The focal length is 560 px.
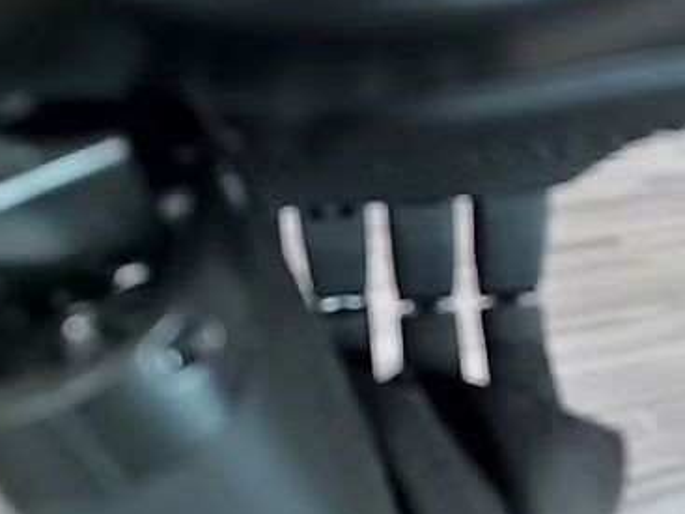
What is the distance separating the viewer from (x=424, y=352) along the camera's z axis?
5.72 inches

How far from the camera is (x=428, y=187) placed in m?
0.096

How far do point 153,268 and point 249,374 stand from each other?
0.053 ft

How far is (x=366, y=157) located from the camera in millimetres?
78

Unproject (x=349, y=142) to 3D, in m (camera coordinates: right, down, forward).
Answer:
(0.001, -0.014, 0.070)

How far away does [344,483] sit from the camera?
78 millimetres

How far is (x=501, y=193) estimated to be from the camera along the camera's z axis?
0.101 m

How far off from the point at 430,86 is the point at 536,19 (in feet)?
0.043

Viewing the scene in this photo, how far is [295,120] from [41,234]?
2.9 cm

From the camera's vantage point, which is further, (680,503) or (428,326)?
(680,503)

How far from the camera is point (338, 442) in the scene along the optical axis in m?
0.078

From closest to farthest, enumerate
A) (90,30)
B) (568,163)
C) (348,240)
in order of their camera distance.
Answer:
(90,30), (568,163), (348,240)

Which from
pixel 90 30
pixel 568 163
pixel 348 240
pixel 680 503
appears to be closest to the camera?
pixel 90 30

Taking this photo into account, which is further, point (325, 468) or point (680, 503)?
point (680, 503)

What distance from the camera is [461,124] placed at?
0.065m

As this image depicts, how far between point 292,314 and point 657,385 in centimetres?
96.4

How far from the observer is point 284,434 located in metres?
0.070

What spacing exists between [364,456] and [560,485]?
58 mm

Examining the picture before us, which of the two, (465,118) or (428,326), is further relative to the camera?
(428,326)

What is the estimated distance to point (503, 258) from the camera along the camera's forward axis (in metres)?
0.146

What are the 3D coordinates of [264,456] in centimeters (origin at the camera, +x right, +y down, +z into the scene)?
(-0.9, 2.3, 6.7)

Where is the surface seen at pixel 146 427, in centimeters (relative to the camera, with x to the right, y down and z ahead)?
(-1.9, 1.7, 6.1)

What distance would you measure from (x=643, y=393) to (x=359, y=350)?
34.97 inches
